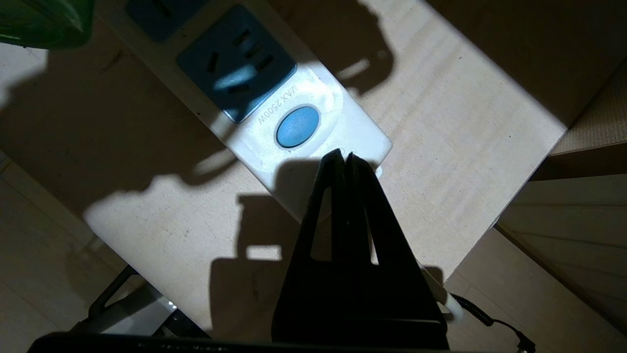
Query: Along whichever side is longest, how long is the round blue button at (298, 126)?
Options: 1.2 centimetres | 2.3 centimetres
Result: 2.3 centimetres
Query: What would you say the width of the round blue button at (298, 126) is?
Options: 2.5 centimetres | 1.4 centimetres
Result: 1.4 centimetres
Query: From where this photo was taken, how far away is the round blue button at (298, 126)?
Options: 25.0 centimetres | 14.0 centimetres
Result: 14.0 centimetres
